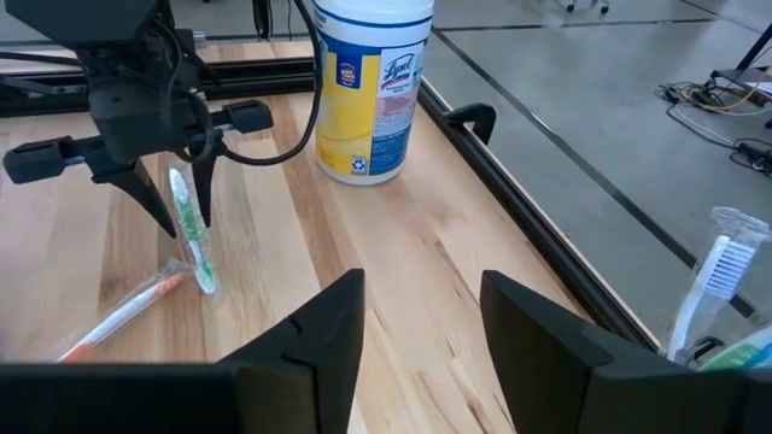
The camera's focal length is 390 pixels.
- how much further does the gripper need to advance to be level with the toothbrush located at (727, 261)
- 8.0 cm.
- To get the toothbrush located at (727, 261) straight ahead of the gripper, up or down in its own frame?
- Down.
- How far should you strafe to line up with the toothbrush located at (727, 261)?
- Right 16.1 cm.
